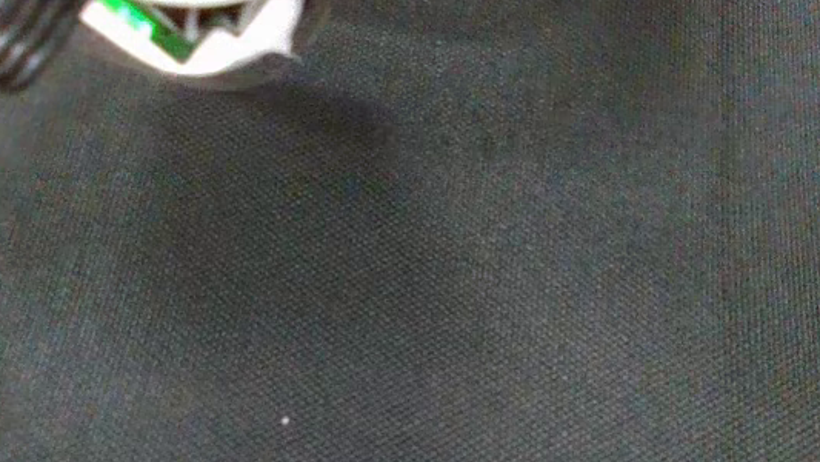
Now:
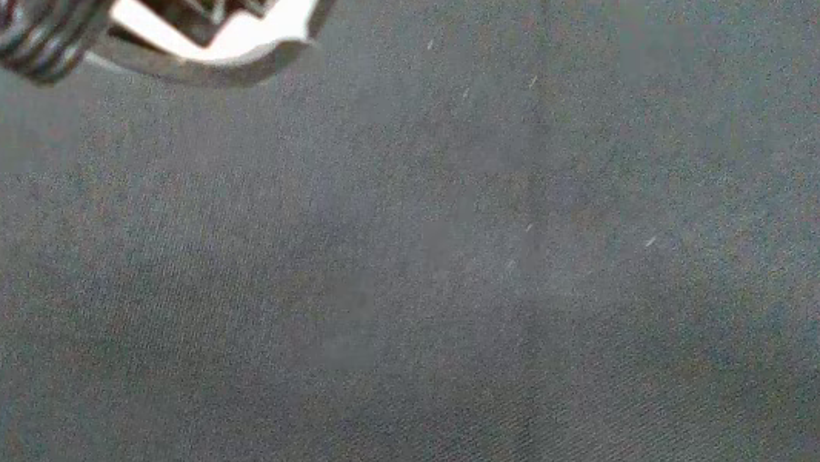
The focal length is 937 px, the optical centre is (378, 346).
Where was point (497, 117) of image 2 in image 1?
out of view
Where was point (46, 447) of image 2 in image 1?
[57, 169]
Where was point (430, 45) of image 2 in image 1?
out of view
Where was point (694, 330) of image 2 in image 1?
out of view
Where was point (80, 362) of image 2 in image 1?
[102, 65]
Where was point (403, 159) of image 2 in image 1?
out of view
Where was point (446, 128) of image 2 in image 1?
out of view
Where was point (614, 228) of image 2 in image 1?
out of view
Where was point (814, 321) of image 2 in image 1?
out of view
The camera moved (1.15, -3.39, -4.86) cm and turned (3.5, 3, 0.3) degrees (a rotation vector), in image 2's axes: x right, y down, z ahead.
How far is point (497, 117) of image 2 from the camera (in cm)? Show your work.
Match in image 1: out of view, so can't triangulate
Depth: about 21.8 cm
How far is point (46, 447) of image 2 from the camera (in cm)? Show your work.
Match in image 1: (57, 169)
Lens distortion: small
Corrected for the turn = (57, 169) rotated by (-3.5, -3, -0.3) degrees = (4, 227)
Disparity in y = 227 - 447 = -220 px
Pixels from centre = 227 - 346 = -119 px
Depth = (focal length * move down - pixels from centre * move ahead) / disparity = (937 * (-3.39) - (-119) * (-4.86)) / (-220) = (-3176.43 - 578.34) / (-220) = -3754.77 / (-220) = 17.1 cm
